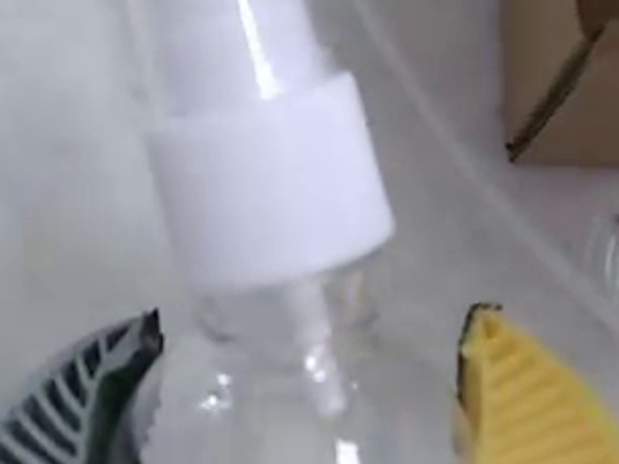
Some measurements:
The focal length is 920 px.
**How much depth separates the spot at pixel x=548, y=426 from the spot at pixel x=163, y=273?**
66 millimeters

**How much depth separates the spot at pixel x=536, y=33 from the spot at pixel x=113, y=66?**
26 millimeters

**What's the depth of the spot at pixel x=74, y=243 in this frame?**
176 millimeters

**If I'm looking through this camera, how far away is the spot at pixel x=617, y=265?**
174 millimeters

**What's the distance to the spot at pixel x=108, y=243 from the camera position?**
176 millimeters

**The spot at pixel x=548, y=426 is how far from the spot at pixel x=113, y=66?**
117 millimeters

